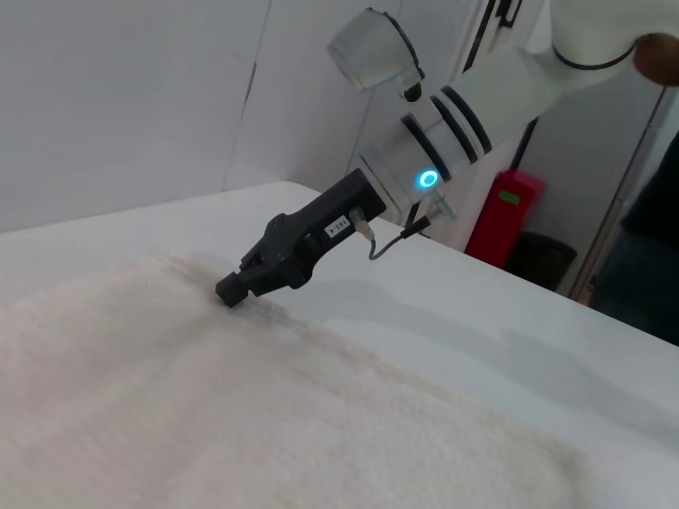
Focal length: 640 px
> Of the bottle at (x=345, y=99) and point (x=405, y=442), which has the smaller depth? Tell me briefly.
I don't see the bottle anywhere in the frame.
> If you measured straight from point (x=245, y=127) to point (x=568, y=414) with a ruler, what would you get (centimeters)? Tell me briefly.
The straight-line distance between point (x=245, y=127) and point (x=568, y=414) is 47.5 cm.
> Range to the red box at (x=509, y=212) (centimeters)? Answer in a sentence.
In camera coordinates, the red box at (x=509, y=212) has a depth of 257.6 cm.
